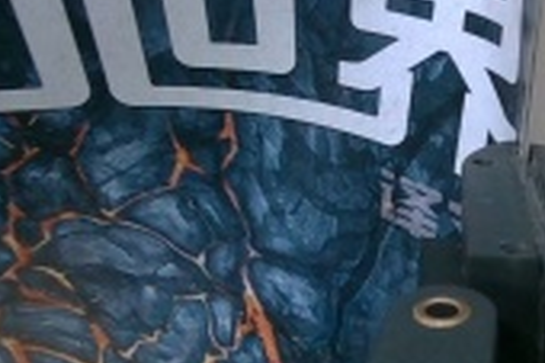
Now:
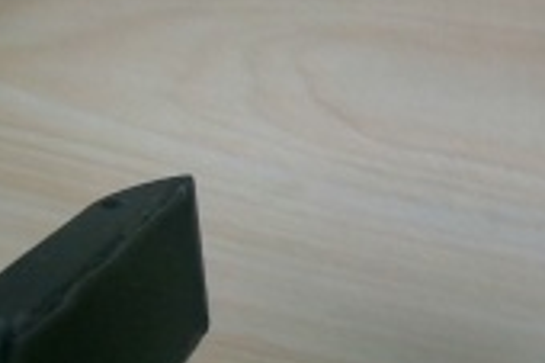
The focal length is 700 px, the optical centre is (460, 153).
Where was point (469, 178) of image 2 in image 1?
out of view
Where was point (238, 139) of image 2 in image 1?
out of view
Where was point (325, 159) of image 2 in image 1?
out of view
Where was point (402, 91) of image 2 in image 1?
out of view
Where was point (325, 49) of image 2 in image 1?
out of view
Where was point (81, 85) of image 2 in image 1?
out of view
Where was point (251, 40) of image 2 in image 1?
out of view
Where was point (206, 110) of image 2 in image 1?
out of view
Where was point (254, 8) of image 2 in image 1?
out of view
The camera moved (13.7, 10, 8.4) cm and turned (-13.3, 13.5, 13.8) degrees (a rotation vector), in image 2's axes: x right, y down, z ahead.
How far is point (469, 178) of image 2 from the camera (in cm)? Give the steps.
In image 1: out of view, so can't triangulate
Depth by eye ~ 15.1 cm
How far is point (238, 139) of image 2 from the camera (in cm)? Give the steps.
In image 1: out of view, so can't triangulate
Depth by eye ~ 16.1 cm
